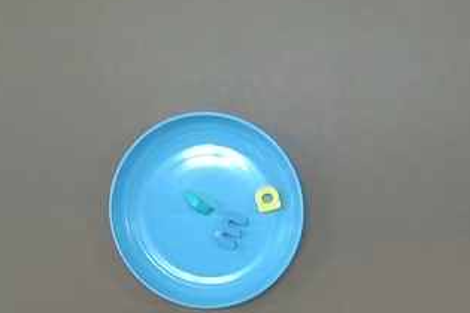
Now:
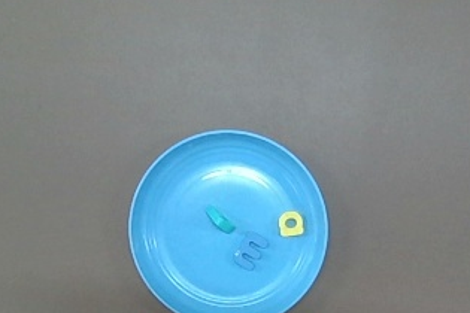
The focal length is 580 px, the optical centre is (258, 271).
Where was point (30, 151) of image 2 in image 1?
[11, 155]
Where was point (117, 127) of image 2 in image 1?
[90, 123]
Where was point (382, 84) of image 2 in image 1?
[343, 51]
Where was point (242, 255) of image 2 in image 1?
[223, 235]
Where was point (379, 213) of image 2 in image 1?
[355, 180]
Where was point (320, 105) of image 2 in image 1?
[283, 78]
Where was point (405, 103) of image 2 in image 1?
[367, 67]
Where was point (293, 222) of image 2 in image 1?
[269, 197]
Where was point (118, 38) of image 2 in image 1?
[82, 37]
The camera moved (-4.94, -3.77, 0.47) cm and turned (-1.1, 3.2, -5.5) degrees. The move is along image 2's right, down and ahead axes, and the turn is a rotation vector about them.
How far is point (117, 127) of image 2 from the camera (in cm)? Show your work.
Match in image 1: (90, 123)
Lens distortion: small
Corrected for the turn = (90, 123) rotated by (1.1, -3.2, 5.5) degrees = (69, 91)
Parallax in x = 69 − 117 = -48 px
Pixels from centre = 69 − 258 = -189 px
Depth = (focal length × move right − pixels from centre × move ahead) ÷ parallax = (580 × (-4.94) − (-189) × 0.47) ÷ (-48) = (-2865.2 − (-88.83)) ÷ (-48) = -2776.37 ÷ (-48) = 57.8 cm
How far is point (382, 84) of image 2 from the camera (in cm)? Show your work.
Match in image 1: (343, 51)
Lens distortion: small
Corrected for the turn = (343, 51) rotated by (1.1, -3.2, 5.5) degrees = (332, 48)
Parallax in x = 332 − 382 = -50 px
Pixels from centre = 332 − 258 = 74 px
Depth = (focal length × move right − pixels from centre × move ahead) ÷ parallax = (580 × (-4.94) − 74 × 0.47) ÷ (-50) = (-2865.2 − 34.78) ÷ (-50) = -2899.98 ÷ (-50) = 58.0 cm
